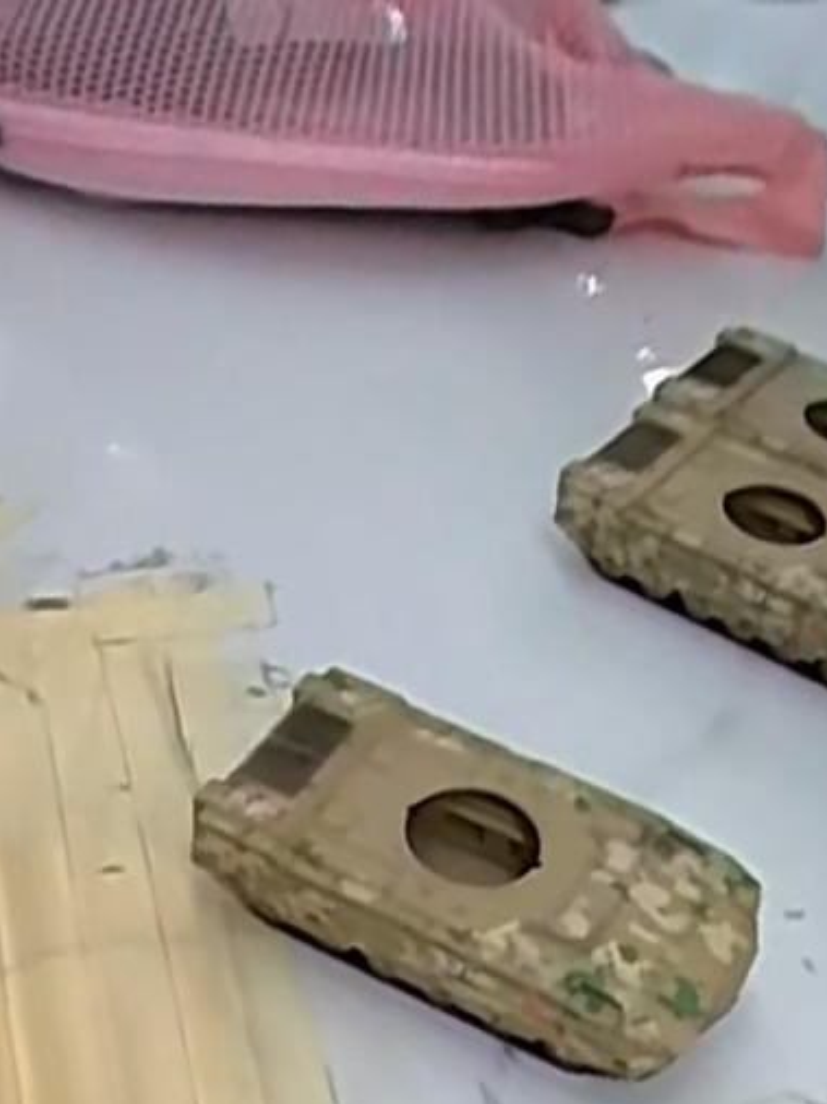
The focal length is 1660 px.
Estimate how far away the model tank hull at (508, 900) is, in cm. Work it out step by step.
Edges: (240, 762), (734, 1005)
True span ≈ 10.1 cm
Span in the image = √((734 − 240)² + (1005 − 762)²) = 551 px
Depth = focal length × true span / span in the image = 1660 × 10.1 / 551 = 30.4 cm
